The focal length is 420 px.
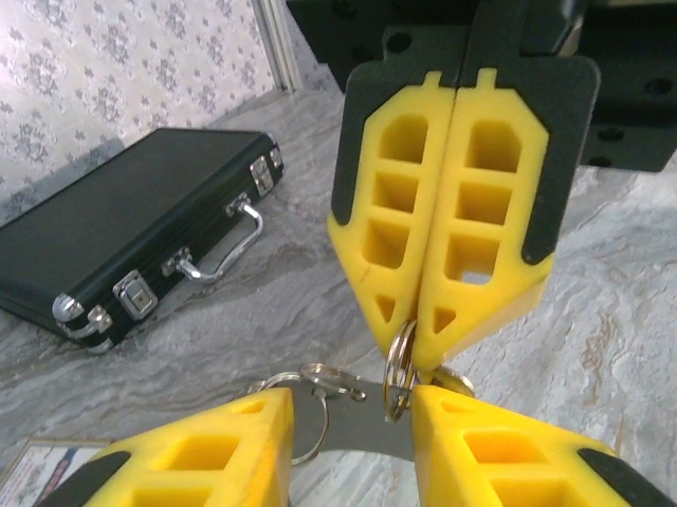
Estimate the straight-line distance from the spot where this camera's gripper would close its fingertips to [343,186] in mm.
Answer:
52

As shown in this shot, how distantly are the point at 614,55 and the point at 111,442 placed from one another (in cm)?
33.2

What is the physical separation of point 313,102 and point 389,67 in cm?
66.4

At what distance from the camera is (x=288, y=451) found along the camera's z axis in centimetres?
8.9

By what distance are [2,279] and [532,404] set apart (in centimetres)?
42.8

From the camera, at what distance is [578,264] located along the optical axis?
1.086 ft

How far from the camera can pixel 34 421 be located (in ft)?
1.031

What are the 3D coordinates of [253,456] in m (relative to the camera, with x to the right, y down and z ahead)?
(-0.014, 0.031, 0.063)

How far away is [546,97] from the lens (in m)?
0.081

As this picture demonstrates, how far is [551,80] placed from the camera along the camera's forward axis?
0.080 metres

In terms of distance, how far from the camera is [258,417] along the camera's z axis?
0.075 meters

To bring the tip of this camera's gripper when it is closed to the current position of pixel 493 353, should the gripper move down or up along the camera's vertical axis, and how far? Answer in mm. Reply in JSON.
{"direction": "down", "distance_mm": 33}

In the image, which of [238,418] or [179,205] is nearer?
[238,418]

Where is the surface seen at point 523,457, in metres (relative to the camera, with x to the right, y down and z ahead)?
(0.030, 0.034, 0.069)

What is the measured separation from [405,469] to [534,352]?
118 millimetres

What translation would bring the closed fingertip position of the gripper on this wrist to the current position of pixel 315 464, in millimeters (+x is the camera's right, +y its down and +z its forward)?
(-18, 93, 158)

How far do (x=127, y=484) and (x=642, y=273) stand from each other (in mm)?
363

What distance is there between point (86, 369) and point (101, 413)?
0.055 metres

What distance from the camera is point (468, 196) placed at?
0.091m

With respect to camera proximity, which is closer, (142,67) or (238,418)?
(238,418)

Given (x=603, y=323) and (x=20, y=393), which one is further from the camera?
(x=20, y=393)

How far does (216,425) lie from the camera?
0.239 ft

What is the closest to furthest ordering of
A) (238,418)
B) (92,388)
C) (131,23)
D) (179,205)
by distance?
(238,418) → (92,388) → (179,205) → (131,23)

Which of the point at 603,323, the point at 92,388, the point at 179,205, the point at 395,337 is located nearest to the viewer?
the point at 395,337

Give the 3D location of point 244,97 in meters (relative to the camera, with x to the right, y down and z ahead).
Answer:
(-0.195, -0.309, 0.815)

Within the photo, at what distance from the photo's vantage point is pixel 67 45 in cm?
53.9

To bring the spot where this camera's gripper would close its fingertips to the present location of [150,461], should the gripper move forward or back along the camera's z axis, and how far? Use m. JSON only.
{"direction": "back", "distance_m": 0.031}
